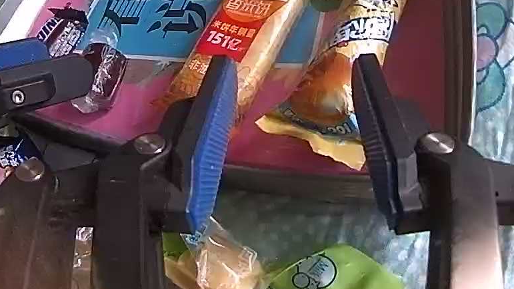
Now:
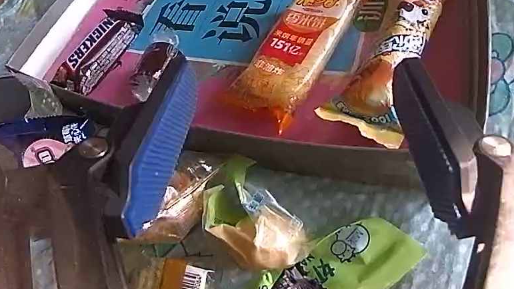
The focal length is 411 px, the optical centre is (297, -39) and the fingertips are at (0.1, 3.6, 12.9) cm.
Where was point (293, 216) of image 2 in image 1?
[244, 246]
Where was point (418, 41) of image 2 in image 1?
[384, 24]
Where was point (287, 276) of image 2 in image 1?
out of view
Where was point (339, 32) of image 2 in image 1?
[289, 17]
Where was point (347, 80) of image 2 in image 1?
[299, 78]
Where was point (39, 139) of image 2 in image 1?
out of view
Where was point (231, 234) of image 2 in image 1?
[174, 269]
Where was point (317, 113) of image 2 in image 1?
[259, 125]
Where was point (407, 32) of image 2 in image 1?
[368, 14]
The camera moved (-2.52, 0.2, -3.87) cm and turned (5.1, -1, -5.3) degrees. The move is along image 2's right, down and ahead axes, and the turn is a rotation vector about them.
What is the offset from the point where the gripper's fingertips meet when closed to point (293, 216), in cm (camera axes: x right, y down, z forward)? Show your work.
In image 1: (244, 246)
Lens distortion: too large to triangulate
Depth by eye: about 15.0 cm
Right of the camera: about -0.2 cm
Down from the camera: about 10.9 cm
From the fingertips = (right, down, depth) - fingertips = (-0.2, 10.9, 15.0) - (0.1, 3.6, 12.9) = (-0.3, 7.3, 2.1) cm
Is that point where the fingertips would close? no
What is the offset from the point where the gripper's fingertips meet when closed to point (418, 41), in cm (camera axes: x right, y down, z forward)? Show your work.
In image 1: (384, 24)
Lens distortion: too large to triangulate
Depth by eye: about 18.9 cm
Right of the camera: about 5.8 cm
Down from the camera: about 3.9 cm
From the fingertips = (right, down, depth) - fingertips = (5.8, 3.9, 18.9) - (0.1, 3.6, 12.9) = (5.7, 0.3, 6.0) cm
Is that point where the fingertips would close? no
